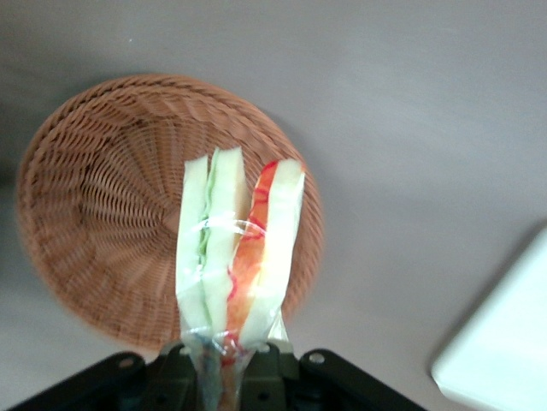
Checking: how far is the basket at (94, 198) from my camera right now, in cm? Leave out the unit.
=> 34.7
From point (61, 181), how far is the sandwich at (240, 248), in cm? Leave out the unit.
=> 27.9
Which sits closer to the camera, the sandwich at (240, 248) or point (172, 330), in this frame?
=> sandwich at (240, 248)
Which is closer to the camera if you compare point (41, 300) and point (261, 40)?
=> point (261, 40)
